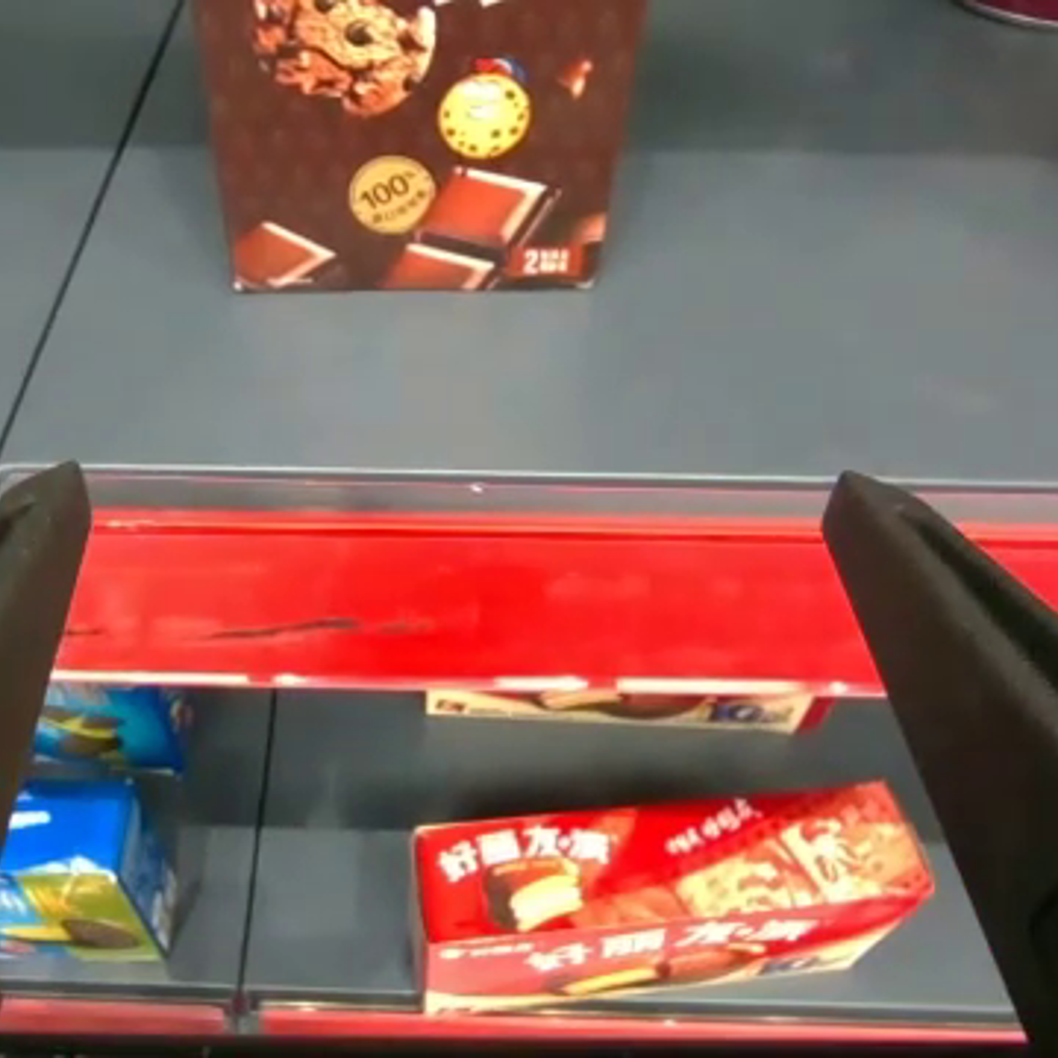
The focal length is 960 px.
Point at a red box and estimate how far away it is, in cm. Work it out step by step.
Position in the image: (665, 880)
Edges: (422, 921), (931, 870)
Size in the image = √((931 - 422)² + (921 - 870)²) = 512 px
Real size ≈ 25.0 cm
Distance = focal length × real size / size in the image = 960 × 25.0 / 512 = 46.9 cm
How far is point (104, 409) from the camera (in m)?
0.280
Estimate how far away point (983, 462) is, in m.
0.268
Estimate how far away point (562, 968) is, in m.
0.485
